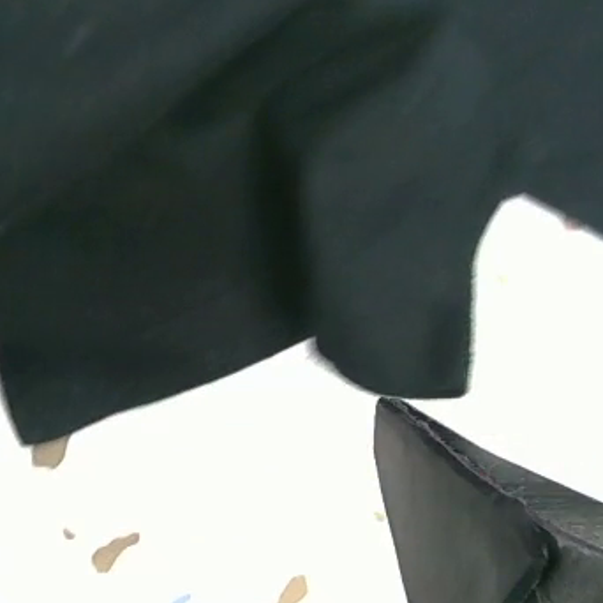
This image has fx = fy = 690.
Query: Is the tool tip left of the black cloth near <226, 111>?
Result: yes
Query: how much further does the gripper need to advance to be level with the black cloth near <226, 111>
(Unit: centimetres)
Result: The black cloth near <226, 111>: 8.5 centimetres.
